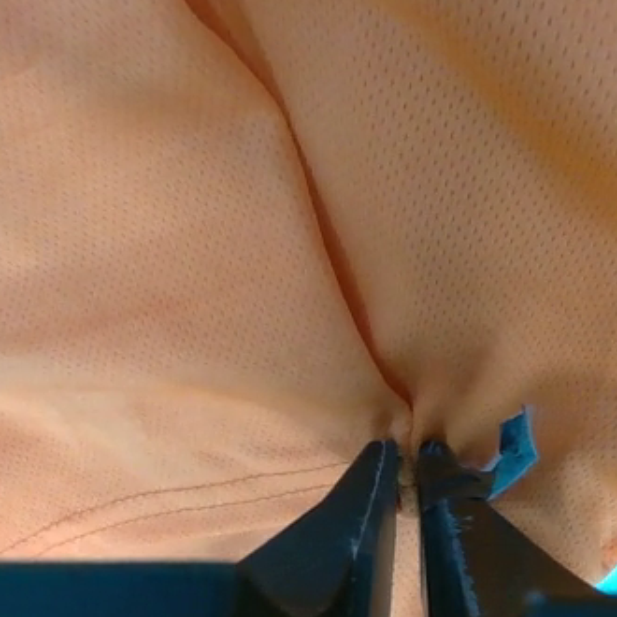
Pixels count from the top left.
the orange cloth @ x=199, y=210 left/right of gripper = left
end effector approach distance the orange cloth @ x=199, y=210 (mm) = 20
